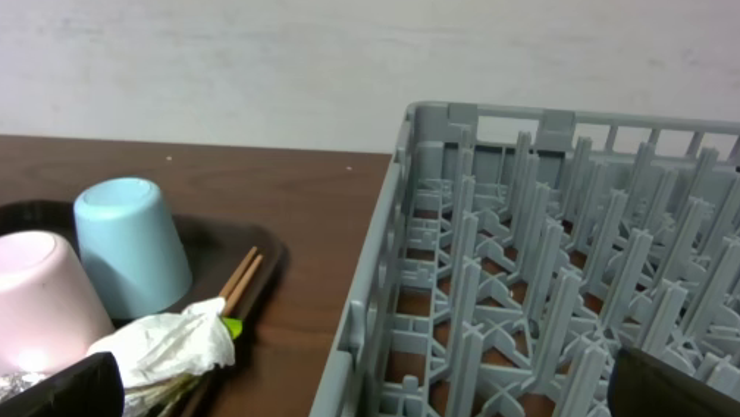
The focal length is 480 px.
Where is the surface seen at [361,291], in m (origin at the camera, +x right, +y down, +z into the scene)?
(-0.004, 0.038, 0.219)

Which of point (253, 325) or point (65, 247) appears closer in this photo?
point (65, 247)

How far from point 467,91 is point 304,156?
0.704 ft

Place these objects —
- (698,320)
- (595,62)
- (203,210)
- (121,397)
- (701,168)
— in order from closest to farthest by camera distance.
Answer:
(121,397) < (698,320) < (701,168) < (203,210) < (595,62)

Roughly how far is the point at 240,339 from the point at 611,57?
48.9 cm

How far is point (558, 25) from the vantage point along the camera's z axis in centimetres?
52.4

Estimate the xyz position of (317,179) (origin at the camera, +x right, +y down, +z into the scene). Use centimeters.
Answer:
(-6.0, -3.3, 54.9)

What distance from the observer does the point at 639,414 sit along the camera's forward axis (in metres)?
0.083

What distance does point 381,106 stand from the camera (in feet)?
1.925

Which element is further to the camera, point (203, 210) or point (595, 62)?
point (595, 62)

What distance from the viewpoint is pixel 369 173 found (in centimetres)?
56.7

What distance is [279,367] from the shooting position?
0.309 meters

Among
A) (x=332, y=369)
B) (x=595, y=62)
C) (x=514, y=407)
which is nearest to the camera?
(x=332, y=369)

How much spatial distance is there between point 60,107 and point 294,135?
0.320m

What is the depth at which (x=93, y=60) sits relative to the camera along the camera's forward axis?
59.8cm

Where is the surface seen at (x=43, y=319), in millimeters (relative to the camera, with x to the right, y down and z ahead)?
(-184, 63, 265)

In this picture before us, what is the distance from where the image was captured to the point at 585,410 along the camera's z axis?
23.0 centimetres

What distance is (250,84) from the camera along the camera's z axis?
59.2 cm

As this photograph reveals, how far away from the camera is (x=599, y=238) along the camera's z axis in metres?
0.367

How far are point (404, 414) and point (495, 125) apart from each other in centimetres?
32.1

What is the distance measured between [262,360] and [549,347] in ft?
0.594

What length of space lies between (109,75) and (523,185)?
1.718ft
